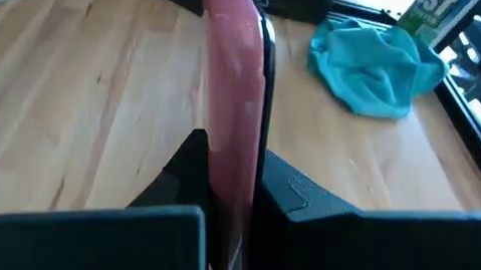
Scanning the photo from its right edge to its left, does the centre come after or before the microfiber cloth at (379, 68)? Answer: After
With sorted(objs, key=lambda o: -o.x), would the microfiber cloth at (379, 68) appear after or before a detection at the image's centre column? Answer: Before
